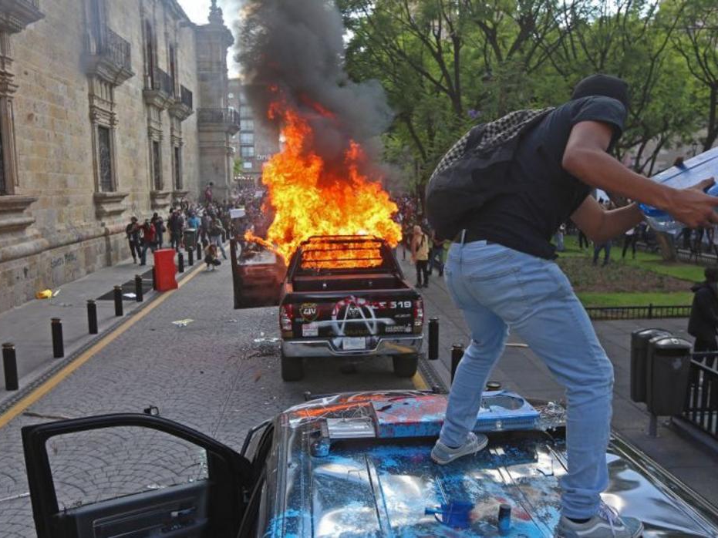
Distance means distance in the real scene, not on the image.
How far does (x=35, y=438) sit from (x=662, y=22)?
22.3 m

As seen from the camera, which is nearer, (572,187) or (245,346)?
(572,187)

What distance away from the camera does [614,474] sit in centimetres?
219

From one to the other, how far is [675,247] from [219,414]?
1777 cm

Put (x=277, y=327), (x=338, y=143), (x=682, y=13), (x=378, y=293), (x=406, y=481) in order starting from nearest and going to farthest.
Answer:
(x=406, y=481), (x=378, y=293), (x=277, y=327), (x=338, y=143), (x=682, y=13)

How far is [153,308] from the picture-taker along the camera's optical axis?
534 inches

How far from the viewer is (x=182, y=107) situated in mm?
32850

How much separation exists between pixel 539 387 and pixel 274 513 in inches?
252

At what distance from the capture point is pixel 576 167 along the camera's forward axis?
202cm

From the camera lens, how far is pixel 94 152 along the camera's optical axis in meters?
19.6

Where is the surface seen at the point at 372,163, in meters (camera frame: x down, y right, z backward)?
(-2.64, 0.32, -16.26)

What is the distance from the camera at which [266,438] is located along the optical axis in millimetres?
2900

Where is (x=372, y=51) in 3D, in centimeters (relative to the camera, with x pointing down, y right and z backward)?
(-713, 43, -2134)

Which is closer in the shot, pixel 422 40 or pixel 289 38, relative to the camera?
pixel 289 38

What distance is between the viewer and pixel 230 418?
6763 millimetres

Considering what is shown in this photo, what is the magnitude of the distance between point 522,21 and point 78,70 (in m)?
12.6

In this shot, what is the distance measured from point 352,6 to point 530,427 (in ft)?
62.6

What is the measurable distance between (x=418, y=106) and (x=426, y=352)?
508 inches

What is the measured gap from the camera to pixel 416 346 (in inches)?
310

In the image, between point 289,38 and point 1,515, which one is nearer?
point 1,515

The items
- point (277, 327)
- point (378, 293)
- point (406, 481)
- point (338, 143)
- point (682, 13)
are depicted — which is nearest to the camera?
point (406, 481)

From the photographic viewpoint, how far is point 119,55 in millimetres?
20900

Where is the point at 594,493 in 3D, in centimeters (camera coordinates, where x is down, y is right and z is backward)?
(65, 68, -190)
